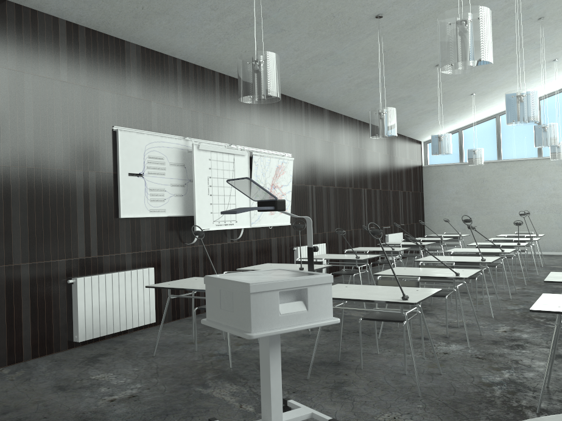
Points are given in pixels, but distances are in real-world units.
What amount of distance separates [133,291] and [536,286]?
627 centimetres

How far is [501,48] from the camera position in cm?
974

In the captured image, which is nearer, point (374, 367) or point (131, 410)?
point (131, 410)

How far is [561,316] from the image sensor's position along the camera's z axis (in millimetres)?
3330

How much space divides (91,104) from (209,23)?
65.4 inches

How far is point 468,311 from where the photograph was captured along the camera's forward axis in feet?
21.9

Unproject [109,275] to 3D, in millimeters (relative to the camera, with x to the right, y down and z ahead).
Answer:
(-1780, 678, 5624)

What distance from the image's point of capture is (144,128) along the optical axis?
623 cm

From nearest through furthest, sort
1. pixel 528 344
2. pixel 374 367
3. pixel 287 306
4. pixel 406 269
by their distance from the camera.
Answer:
pixel 287 306 → pixel 374 367 → pixel 528 344 → pixel 406 269

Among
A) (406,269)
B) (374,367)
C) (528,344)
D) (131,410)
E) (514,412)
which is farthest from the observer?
(406,269)

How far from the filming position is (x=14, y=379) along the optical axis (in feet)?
14.4

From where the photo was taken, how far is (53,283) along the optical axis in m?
5.16

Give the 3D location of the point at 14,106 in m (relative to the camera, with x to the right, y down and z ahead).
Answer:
(-2.40, -0.93, 4.87)

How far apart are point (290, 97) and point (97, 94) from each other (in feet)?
13.6

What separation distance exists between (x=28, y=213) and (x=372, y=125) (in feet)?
13.8

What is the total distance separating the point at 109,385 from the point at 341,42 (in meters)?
5.55

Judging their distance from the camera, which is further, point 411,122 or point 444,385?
point 411,122

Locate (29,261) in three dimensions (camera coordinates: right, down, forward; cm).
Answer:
(-229, 46, 495)

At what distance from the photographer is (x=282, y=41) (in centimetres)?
713

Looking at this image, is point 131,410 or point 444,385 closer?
point 131,410

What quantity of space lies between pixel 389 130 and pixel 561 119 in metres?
9.38

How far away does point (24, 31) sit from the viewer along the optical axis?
5.00m

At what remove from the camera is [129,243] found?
5975 millimetres
